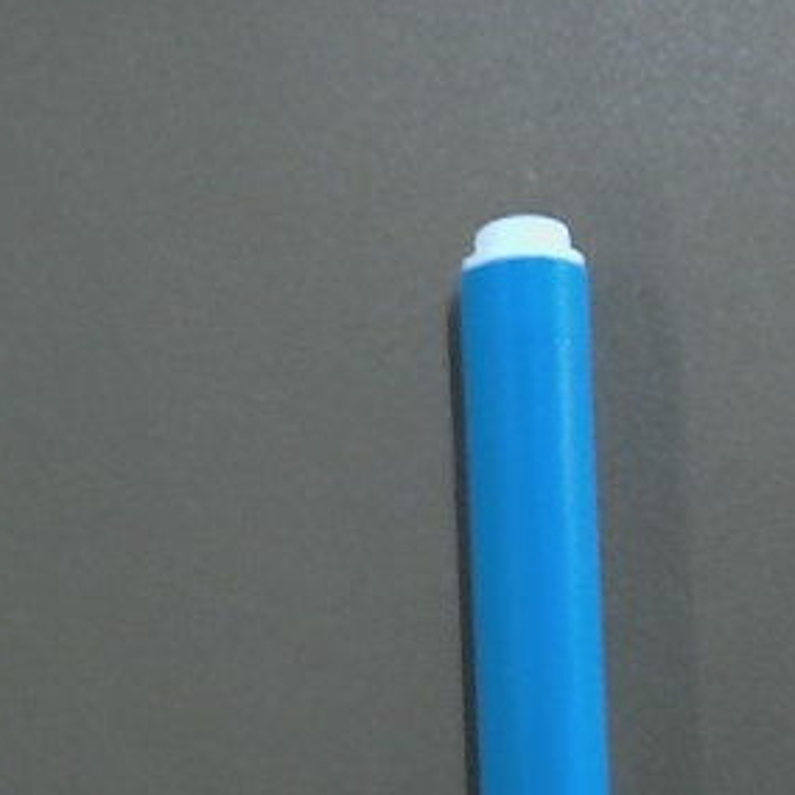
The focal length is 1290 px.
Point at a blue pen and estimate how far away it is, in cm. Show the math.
Position in the image: (527, 323)
Endpoints: (477, 689), (603, 684)
Apparent size = √((603 - 477)² + (689 - 684)²) = 126 px
Actual size ≈ 1.5 cm
Distance = focal length × actual size / apparent size = 1290 × 1.5 / 126 = 15.4 cm
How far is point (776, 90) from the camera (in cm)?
17.1
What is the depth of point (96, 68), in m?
0.169
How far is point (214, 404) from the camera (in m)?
0.167
